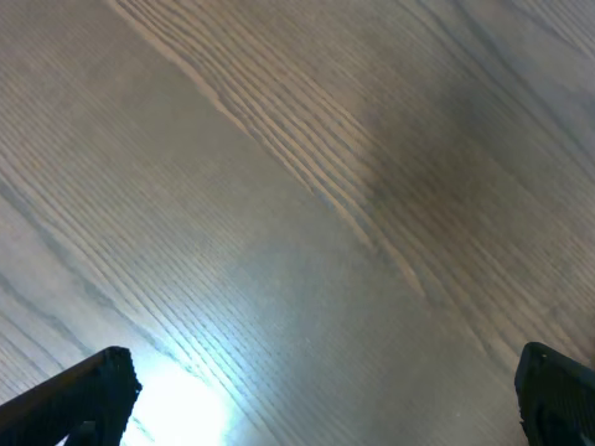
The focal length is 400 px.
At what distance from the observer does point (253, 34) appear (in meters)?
0.390

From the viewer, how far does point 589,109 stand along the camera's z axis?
1.240ft

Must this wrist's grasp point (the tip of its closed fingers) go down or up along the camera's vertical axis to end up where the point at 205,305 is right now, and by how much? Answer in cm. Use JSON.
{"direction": "down", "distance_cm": 3.8}

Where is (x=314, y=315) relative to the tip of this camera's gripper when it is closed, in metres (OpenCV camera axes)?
(0.011, 0.048, 0.260)

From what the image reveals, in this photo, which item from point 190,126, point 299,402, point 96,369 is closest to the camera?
point 96,369

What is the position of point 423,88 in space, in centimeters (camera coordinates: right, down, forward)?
(12.1, -13.0, 38.2)

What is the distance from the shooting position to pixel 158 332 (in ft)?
1.162

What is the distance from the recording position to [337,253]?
1.187 ft

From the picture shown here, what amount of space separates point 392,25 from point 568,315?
0.321m

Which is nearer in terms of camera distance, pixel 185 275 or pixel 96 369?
pixel 96 369

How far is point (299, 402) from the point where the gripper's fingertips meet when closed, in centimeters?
27.8

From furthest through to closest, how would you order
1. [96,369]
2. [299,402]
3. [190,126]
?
1. [190,126]
2. [299,402]
3. [96,369]

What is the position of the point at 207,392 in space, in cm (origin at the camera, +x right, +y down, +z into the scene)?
(-7.7, 14.5, 34.7)

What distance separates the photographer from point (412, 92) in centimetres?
38.1

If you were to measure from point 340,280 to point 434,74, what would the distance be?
0.716 feet

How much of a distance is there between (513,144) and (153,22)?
0.366 meters

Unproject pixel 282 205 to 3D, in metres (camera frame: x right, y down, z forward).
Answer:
(-0.014, -0.016, 0.368)

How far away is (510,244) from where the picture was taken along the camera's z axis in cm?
36.2

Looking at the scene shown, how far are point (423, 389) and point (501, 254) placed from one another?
0.463 ft

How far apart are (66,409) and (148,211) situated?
311mm

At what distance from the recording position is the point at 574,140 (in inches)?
14.73

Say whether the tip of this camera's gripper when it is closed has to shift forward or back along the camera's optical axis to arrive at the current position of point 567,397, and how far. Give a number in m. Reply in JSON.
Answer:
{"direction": "back", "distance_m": 0.023}

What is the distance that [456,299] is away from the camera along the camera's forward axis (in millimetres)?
356

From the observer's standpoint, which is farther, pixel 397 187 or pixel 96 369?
pixel 397 187

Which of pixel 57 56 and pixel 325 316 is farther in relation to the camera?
pixel 57 56

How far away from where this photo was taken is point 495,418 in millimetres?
342

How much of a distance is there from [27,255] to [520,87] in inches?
19.04
